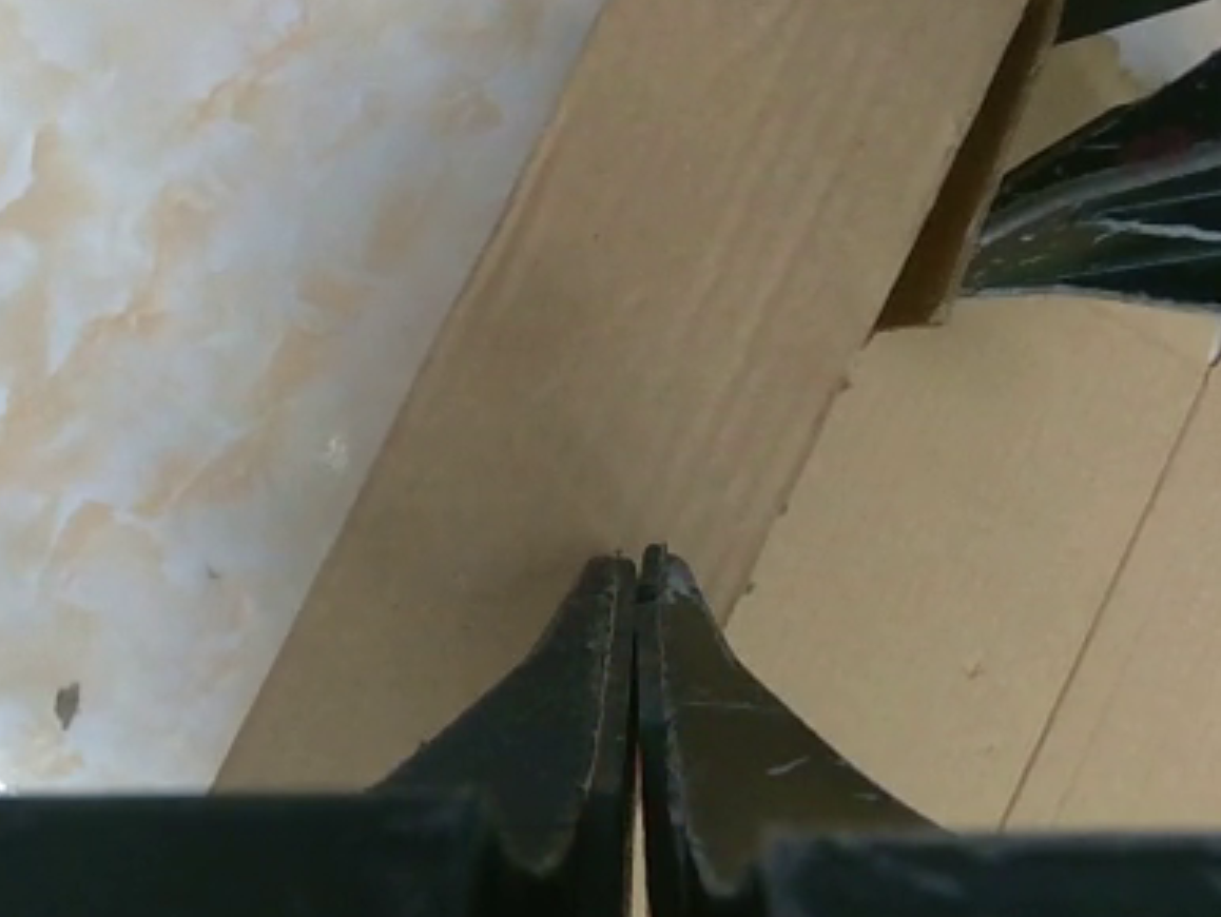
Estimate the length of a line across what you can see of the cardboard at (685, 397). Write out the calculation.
Physical span ~ 4.8 cm
Endpoints: (469, 288), (805, 458)
Span in pixels = sqrt((805 - 469)**2 + (458 - 288)**2) = 377 px
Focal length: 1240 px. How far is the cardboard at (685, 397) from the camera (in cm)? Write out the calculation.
Distance = focal length * physical span / span in pixels = 1240 * 4.8 / 377 = 15.8 cm
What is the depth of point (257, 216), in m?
0.239
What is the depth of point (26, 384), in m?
0.232
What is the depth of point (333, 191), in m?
0.241
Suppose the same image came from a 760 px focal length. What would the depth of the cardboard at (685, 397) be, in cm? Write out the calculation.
Distance = focal length * physical span / span in pixels = 760 * 4.8 / 377 = 9.7 cm
